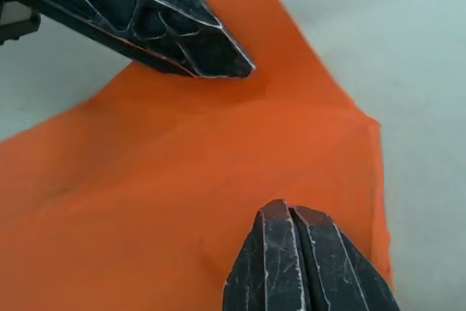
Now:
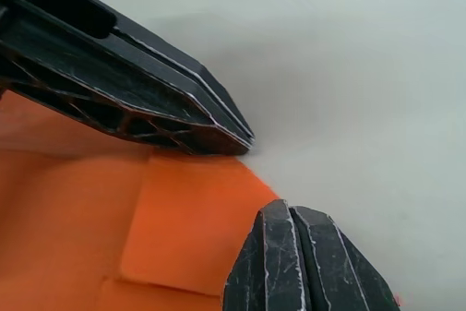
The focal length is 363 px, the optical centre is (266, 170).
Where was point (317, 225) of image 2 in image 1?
on the gripper
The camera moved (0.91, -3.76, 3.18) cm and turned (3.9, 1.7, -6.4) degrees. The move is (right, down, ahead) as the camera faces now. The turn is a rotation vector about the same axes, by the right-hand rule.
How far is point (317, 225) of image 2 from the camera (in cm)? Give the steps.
Match in image 1: it moves with the camera, so can't triangulate
Depth ≈ 7.6 cm
